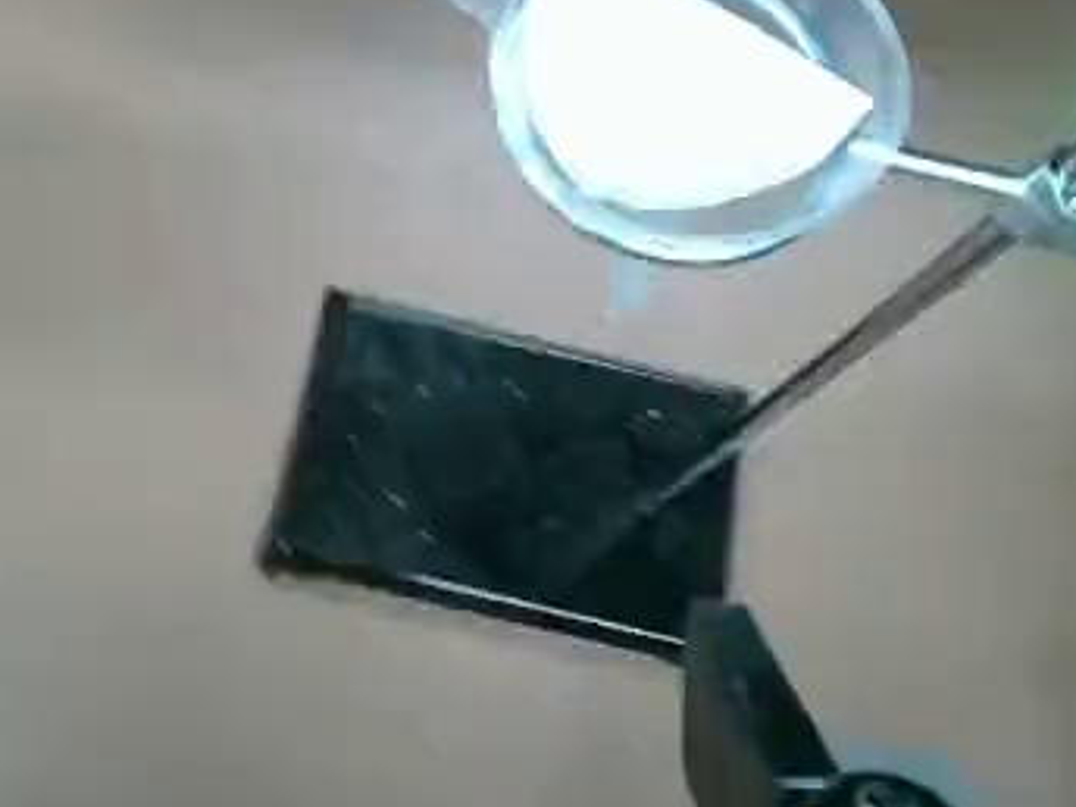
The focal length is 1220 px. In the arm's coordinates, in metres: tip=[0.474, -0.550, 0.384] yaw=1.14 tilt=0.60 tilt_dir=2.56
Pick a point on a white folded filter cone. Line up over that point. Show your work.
White folded filter cone: at (674, 70)
Where the gripper would land: (303, 765)
Offset right in the image: about 0.073 m
Offset up in the image: about 0.127 m
Image right, in the arm's axes = (cos(yaw), sin(yaw)) = (cos(1.14), sin(1.14)) = (0.418, 0.909)
Image up, in the arm's axes = (-sin(yaw), cos(yaw)) = (-0.909, 0.418)
Move = offset right * image right + offset up * image up = 0.073 * (0.418, 0.909) + 0.127 * (-0.909, 0.418) = (-0.085, 0.119) m
Target = tip + move = (0.474, -0.550) + (-0.085, 0.119) = (0.389, -0.431) m
Distance to move = sqrt((-0.085)^2 + 0.119^2) = 0.146 m
Lined up already (within 0.02 m)? 0.146 >= 0.02, so no
